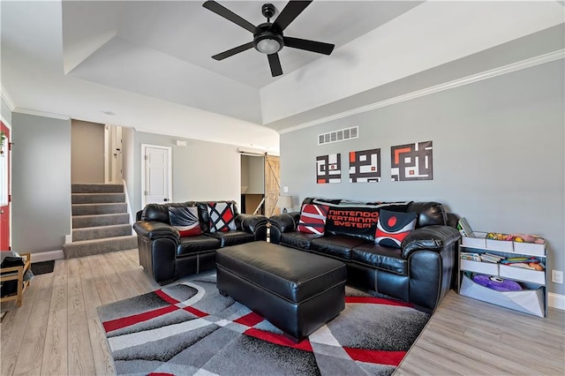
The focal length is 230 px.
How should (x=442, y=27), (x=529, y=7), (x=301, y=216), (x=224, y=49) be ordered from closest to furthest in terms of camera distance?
(x=529, y=7) < (x=442, y=27) < (x=224, y=49) < (x=301, y=216)

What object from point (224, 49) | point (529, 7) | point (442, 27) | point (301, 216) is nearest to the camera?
point (529, 7)

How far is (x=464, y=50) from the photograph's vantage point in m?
2.26

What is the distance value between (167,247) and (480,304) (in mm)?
3358

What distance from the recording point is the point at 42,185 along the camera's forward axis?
3934mm

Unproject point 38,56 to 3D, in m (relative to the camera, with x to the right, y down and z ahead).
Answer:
(-2.42, -1.30, 2.32)

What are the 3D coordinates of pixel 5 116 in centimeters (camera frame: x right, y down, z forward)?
(-394, -103, 332)

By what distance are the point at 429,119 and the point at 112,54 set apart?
3.93 metres

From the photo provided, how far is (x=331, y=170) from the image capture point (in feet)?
13.5

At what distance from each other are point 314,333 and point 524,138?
2852mm

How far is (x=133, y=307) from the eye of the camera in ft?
7.28

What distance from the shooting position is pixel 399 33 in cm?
248

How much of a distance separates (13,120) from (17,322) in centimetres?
344

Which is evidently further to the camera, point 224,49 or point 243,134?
point 243,134

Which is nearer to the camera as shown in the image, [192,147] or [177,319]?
[177,319]

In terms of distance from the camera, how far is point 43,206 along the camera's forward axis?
395cm

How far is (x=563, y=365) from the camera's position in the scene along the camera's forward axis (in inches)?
58.6

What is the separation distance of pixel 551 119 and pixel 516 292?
1.70 meters

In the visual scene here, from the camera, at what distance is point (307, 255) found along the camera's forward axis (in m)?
2.21

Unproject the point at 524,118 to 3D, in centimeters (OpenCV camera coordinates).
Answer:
(250, -71, 240)

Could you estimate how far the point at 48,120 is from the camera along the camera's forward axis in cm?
399

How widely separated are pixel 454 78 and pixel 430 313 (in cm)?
259

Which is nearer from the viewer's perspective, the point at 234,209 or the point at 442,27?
the point at 442,27
